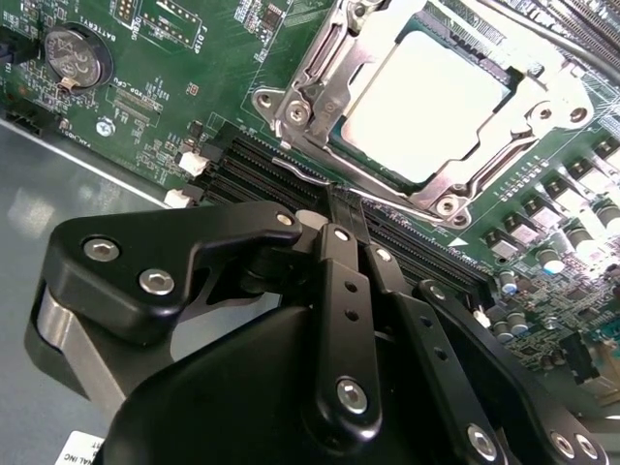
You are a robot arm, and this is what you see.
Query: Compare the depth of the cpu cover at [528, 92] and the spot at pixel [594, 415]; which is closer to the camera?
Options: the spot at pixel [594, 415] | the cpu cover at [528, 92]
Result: the cpu cover at [528, 92]
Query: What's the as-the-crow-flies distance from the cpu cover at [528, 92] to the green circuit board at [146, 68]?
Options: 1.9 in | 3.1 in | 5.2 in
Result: 5.2 in
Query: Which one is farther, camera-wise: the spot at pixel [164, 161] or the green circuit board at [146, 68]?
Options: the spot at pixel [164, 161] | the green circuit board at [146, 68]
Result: the spot at pixel [164, 161]
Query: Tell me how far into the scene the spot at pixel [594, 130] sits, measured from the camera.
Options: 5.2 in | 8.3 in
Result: 5.2 in
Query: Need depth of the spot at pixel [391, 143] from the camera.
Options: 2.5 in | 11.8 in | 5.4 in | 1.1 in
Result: 5.4 in
